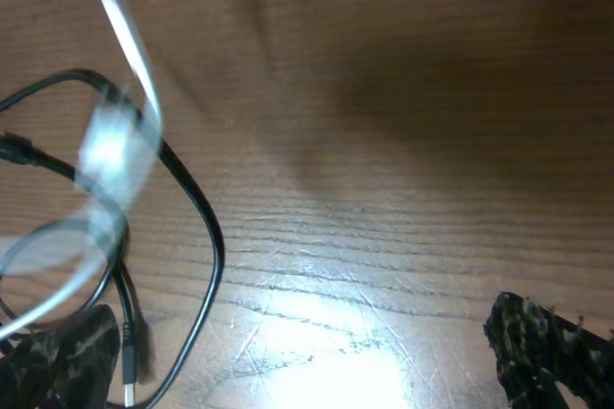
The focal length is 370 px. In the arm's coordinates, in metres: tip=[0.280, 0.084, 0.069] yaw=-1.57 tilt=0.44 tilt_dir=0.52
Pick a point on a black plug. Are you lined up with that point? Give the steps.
Black plug: pixel (9, 147)
Going straight down, the gripper lands at: (333, 269)
Error right in the image ~ -0.184 m
Error up in the image ~ 0.061 m
Image right, in the arm's axes = (cos(yaw), sin(yaw)) = (cos(-1.57), sin(-1.57)) = (0.001, -1.000)
Image up, in the arm's axes = (-sin(yaw), cos(yaw)) = (1.000, 0.001)
Move = error right * image right + error up * image up = -0.184 * (0.001, -1.000) + 0.061 * (1.000, 0.001) = (0.061, 0.184) m
New position = tip + move = (0.280, 0.084) + (0.061, 0.184) = (0.341, 0.268) m
Length of the move = sqrt(0.061**2 + 0.184**2) = 0.194 m
Lined up (within 0.02 m)? 0.194 >= 0.02, so no
